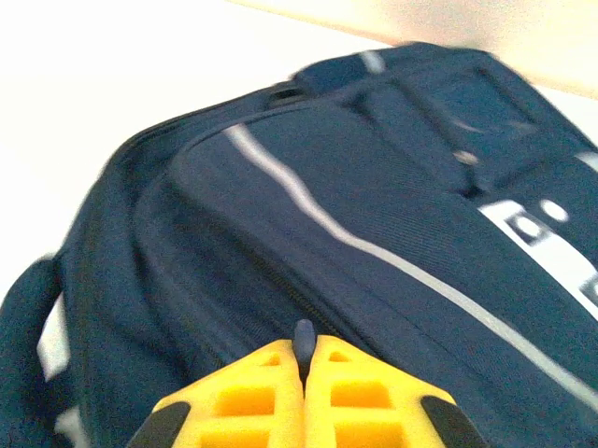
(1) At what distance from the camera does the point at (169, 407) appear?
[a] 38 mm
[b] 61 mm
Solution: [b] 61 mm
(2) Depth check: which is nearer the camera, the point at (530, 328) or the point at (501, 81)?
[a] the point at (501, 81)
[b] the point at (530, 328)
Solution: [b] the point at (530, 328)
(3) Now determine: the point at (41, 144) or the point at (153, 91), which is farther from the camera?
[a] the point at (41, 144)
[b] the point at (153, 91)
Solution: [b] the point at (153, 91)
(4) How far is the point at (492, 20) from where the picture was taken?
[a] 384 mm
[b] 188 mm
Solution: [a] 384 mm
